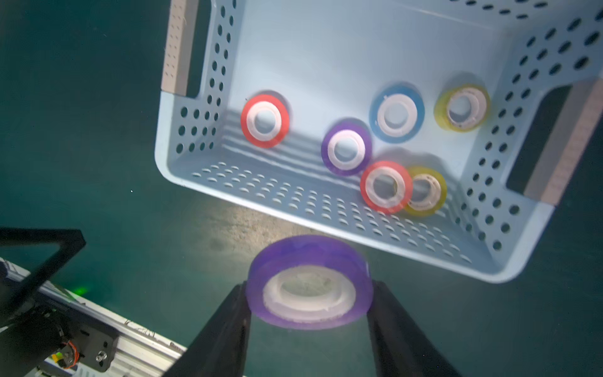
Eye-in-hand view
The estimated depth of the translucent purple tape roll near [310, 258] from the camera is 7.4 cm.
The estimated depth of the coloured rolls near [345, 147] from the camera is 23.6 cm.
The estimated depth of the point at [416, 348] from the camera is 6.0 cm.
